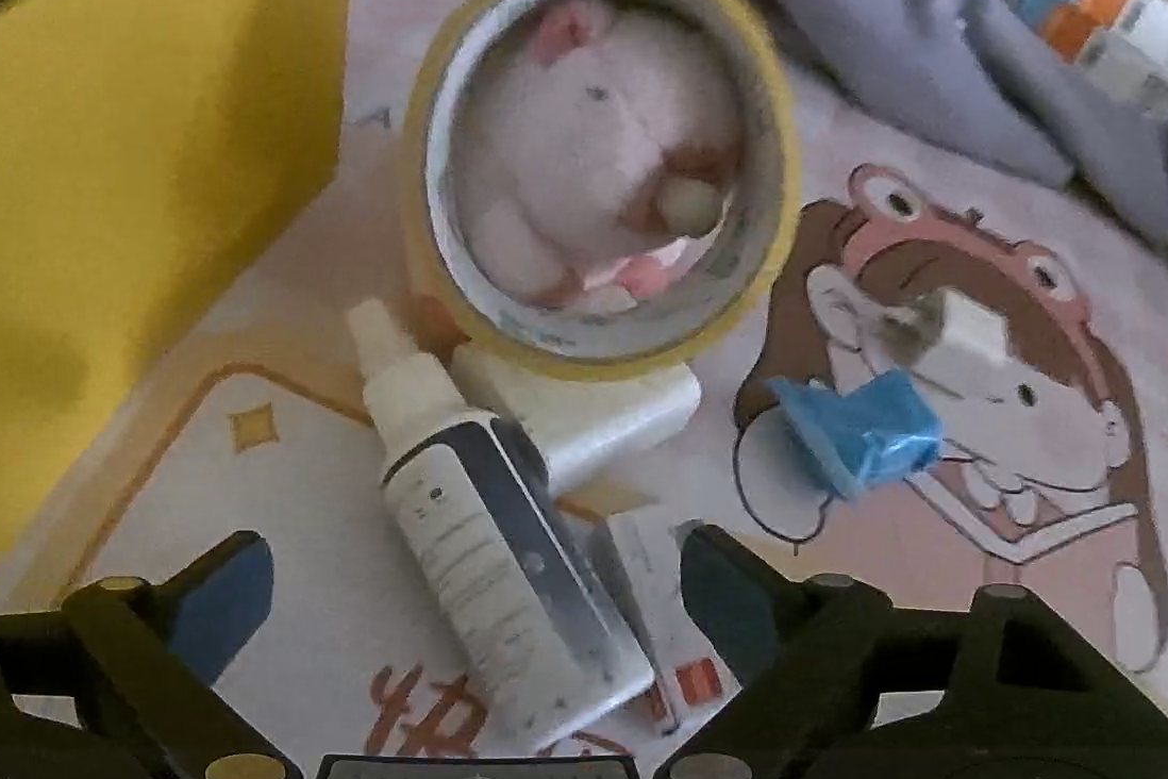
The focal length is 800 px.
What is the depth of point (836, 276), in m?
0.276
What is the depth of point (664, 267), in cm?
17.9
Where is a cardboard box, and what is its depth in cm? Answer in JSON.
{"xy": [62, 44], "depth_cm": 12.2}
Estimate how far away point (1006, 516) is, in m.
0.224
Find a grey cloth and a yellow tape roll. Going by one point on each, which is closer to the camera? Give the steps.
Grey cloth: at (913, 34), depth ≈ 32.0 cm
Yellow tape roll: at (647, 337), depth ≈ 16.6 cm
Compare the depths: 16.6 < 32.0
Closer to the camera: yellow tape roll
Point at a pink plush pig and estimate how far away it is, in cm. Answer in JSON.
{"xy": [599, 131], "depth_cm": 16.4}
